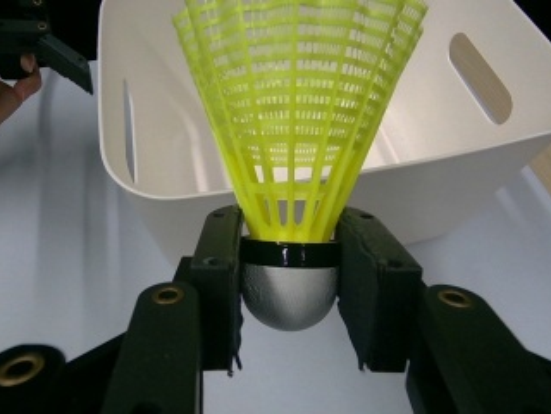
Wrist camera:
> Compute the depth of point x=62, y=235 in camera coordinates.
Depth: 0.307 metres.
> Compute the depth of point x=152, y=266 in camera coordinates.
Depth: 0.299 metres.
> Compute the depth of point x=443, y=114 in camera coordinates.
Depth: 0.321 metres.
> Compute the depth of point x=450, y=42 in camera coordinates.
Depth: 0.302 metres.
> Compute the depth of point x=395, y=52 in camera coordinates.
Depth: 0.081 metres.
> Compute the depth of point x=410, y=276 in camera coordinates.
Depth: 0.072 metres.
